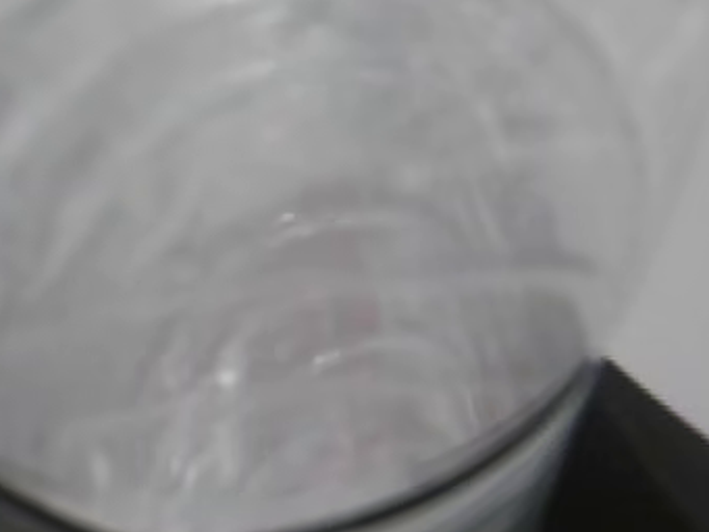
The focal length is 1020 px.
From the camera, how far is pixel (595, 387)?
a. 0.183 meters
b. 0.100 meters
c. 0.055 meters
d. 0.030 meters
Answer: b
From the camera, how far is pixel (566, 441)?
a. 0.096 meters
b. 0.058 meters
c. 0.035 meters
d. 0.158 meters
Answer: a
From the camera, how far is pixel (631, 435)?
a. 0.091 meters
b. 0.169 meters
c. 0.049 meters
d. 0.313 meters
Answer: a
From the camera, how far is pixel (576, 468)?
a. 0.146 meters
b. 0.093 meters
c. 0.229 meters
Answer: b
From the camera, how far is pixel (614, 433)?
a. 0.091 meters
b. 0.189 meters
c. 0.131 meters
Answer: a
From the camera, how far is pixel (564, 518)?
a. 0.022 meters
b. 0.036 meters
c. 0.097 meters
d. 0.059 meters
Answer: c
